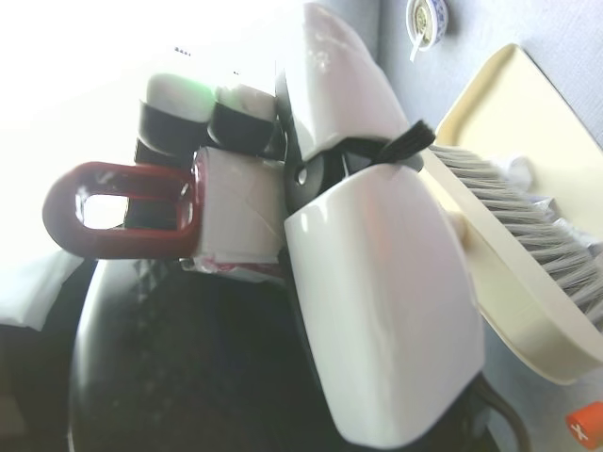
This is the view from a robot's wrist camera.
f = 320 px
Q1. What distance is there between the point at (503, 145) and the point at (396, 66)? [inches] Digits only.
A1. 8.3

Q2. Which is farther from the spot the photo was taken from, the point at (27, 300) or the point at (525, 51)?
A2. point at (27, 300)

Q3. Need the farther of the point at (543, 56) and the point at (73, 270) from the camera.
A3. point at (73, 270)

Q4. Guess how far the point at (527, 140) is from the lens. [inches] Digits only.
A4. 9.7

